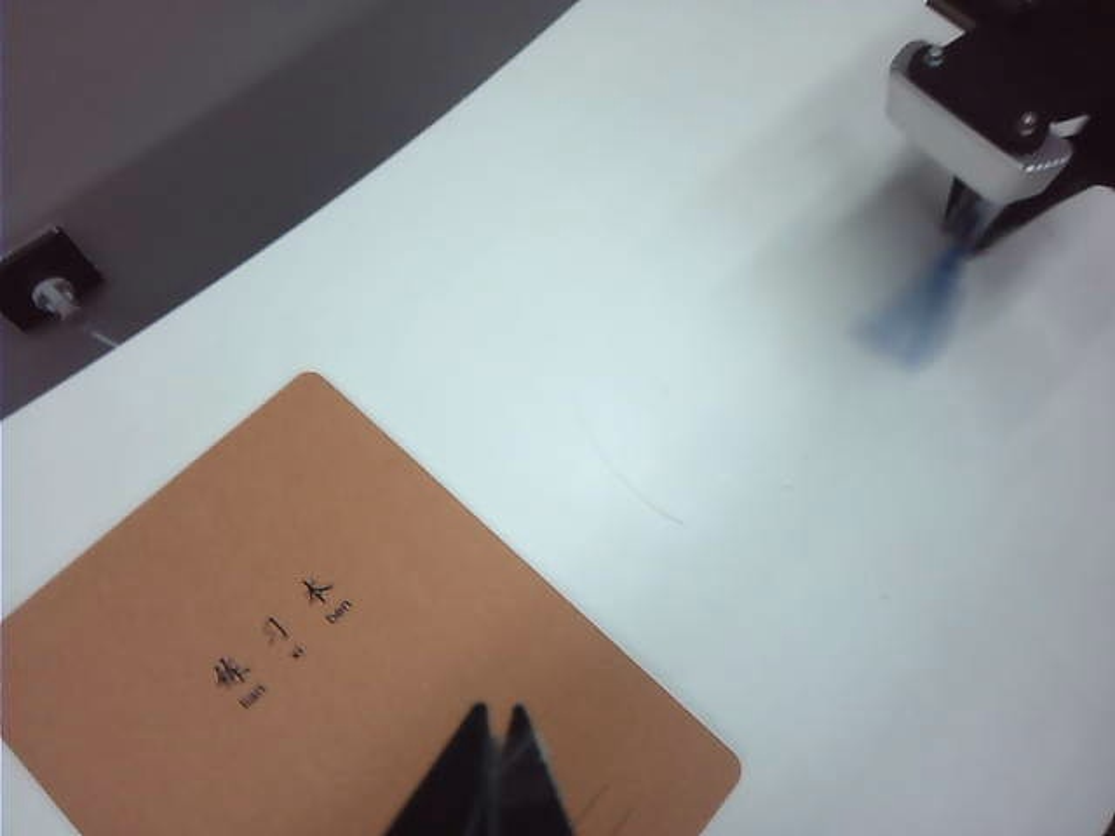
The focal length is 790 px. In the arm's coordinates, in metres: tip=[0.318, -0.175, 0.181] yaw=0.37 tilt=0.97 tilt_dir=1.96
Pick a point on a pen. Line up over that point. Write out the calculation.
Pen: at (915, 314)
Spot straight below the gripper: (554, 790)
Gap right in the picture ≈ 0.172 m
Gap up in the picture ≈ 0.221 m
Picture right, in the arm's axes = (cos(yaw), sin(yaw)) = (cos(0.37), sin(0.37)) = (0.932, 0.362)
Picture up, in the arm's axes = (-sin(yaw), cos(yaw)) = (-0.362, 0.932)
Move = gap right * picture right + gap up * picture up = 0.172 * (0.932, 0.362) + 0.221 * (-0.362, 0.932) = (0.080, 0.268) m
Target = tip + move = (0.318, -0.175) + (0.080, 0.268) = (0.398, 0.093) m
Length of the move = sqrt(0.080^2 + 0.268^2) = 0.280 m
Lined up already (within 0.02 m)? 0.280 >= 0.02, so no
